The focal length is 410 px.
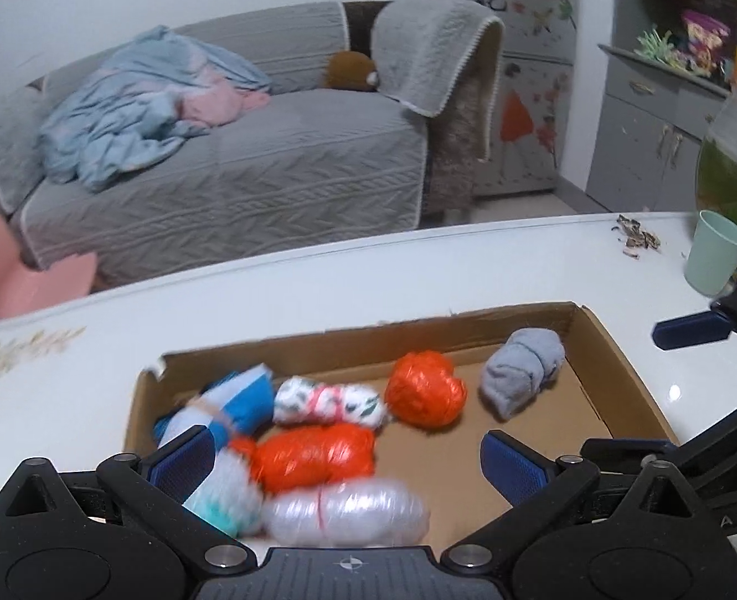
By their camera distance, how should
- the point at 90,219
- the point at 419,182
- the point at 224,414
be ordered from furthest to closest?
the point at 419,182, the point at 90,219, the point at 224,414

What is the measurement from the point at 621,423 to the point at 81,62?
1690 millimetres

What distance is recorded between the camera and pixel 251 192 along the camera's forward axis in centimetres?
96.5

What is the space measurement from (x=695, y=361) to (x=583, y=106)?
1295 mm

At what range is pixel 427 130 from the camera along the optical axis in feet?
3.369

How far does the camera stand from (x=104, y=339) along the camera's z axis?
1.076ft

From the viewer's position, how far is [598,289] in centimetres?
36.9

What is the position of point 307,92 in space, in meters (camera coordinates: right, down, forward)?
(-0.194, -0.693, 1.251)

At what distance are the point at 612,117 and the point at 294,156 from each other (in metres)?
1.048

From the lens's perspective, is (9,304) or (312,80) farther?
(312,80)

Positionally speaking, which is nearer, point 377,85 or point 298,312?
point 298,312

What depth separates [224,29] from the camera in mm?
1140

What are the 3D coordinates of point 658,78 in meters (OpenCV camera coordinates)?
(0.867, -0.685, 0.881)

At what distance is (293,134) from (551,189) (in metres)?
1.069

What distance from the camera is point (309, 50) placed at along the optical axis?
124.3 cm

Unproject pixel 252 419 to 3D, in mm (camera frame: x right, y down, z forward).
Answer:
(-68, 70, 231)

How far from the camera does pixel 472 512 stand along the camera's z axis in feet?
0.684

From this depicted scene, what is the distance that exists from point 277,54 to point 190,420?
54.59 inches

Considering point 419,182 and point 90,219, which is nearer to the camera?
point 90,219

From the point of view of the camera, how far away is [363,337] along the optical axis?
267 mm

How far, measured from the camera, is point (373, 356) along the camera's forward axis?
27.7cm

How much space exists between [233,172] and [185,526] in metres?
0.976

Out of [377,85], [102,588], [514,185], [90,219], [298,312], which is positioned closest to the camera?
[102,588]
